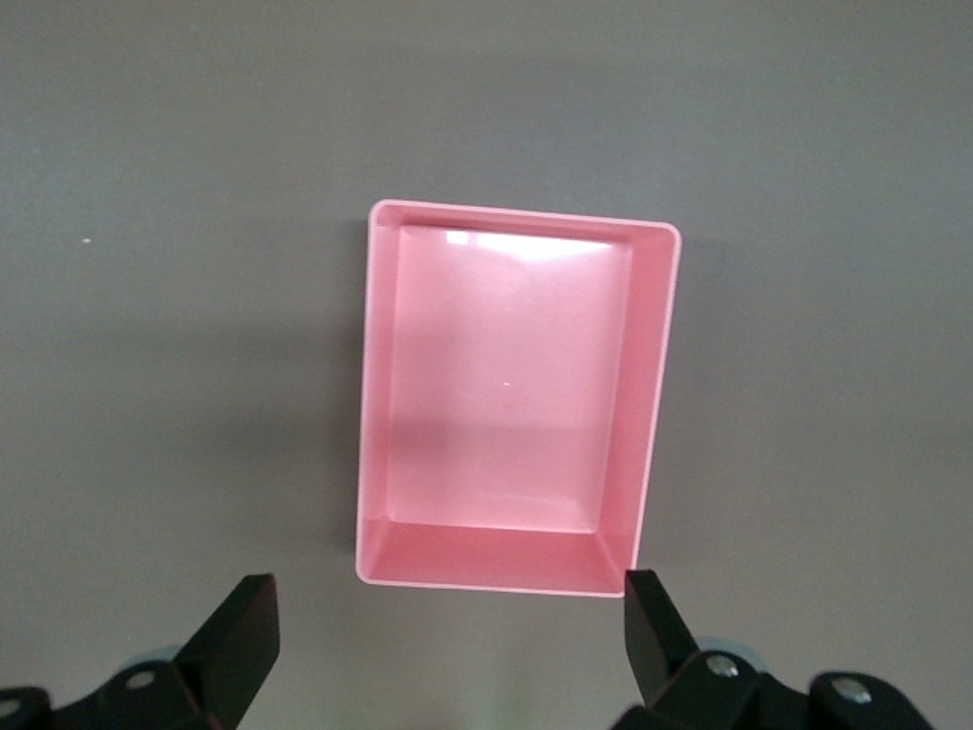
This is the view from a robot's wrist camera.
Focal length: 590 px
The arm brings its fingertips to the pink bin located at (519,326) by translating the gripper two inches to the right, two inches up and sixteen inches forward.
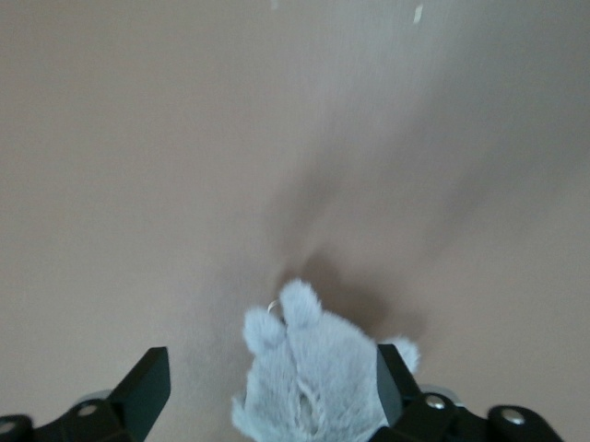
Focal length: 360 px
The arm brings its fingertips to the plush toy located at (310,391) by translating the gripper one inch to the right, one inch down and one inch forward.
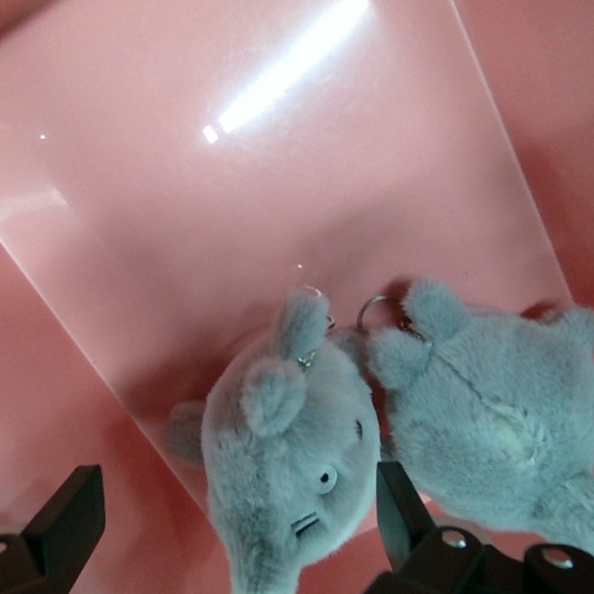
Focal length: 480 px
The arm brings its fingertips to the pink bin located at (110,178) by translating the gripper two inches to the left, four inches up and two inches forward.
